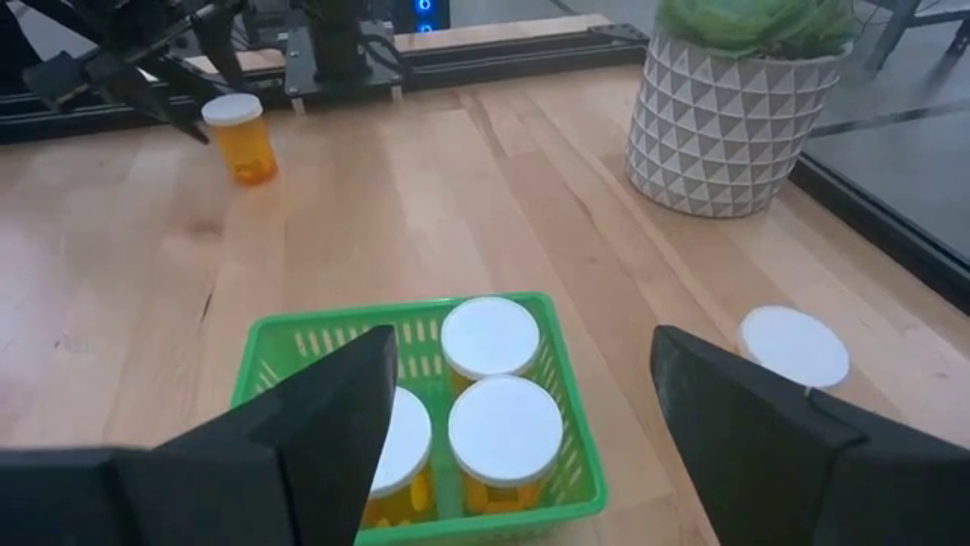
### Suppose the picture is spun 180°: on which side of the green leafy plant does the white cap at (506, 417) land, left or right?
right

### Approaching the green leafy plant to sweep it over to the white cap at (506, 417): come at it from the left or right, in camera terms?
right

